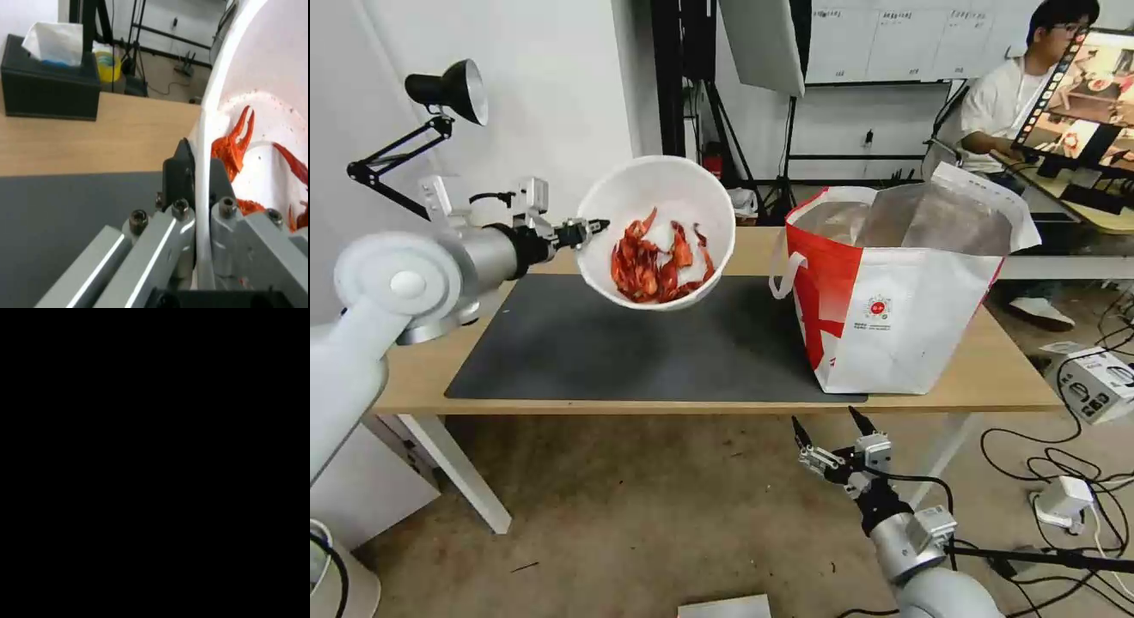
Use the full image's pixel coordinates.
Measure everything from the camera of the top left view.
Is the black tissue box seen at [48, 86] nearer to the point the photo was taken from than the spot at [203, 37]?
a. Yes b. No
a. Yes
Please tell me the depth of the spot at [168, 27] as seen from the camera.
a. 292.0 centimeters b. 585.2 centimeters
a. 292.0 centimeters
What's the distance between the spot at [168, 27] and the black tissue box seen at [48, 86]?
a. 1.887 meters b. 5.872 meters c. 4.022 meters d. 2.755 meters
d. 2.755 meters
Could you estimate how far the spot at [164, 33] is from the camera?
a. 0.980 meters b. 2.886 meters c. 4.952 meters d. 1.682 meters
b. 2.886 meters
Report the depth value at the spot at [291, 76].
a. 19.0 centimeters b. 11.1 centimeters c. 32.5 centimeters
a. 19.0 centimeters
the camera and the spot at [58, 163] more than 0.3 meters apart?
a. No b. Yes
b. Yes
